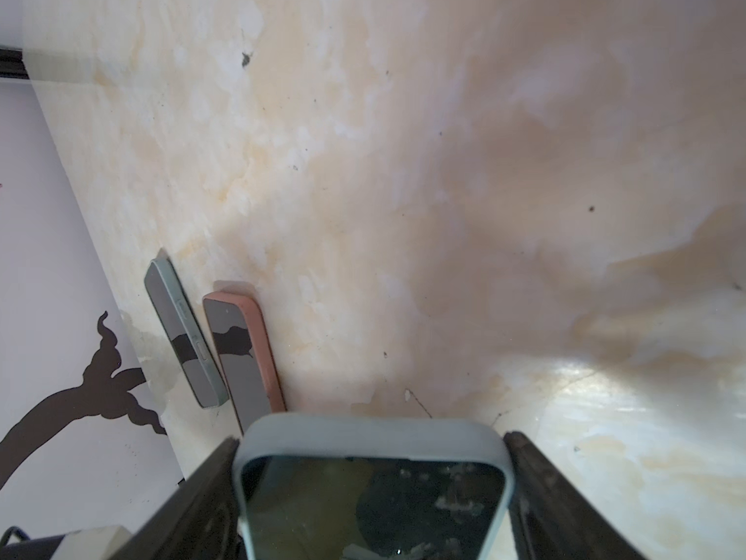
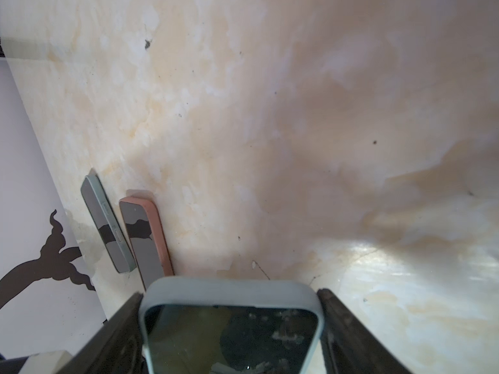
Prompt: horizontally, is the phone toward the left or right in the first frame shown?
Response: left

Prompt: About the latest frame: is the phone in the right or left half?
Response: left

